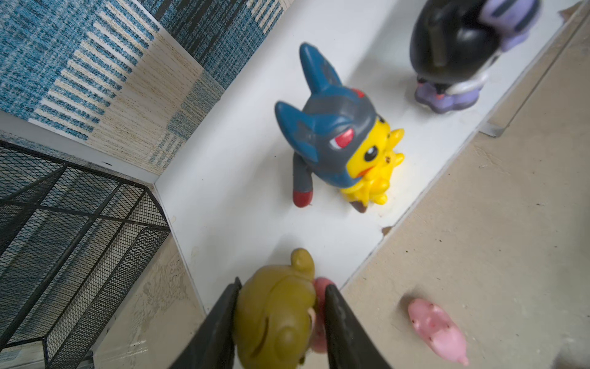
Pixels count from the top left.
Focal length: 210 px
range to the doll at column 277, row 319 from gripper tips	2.5 centimeters
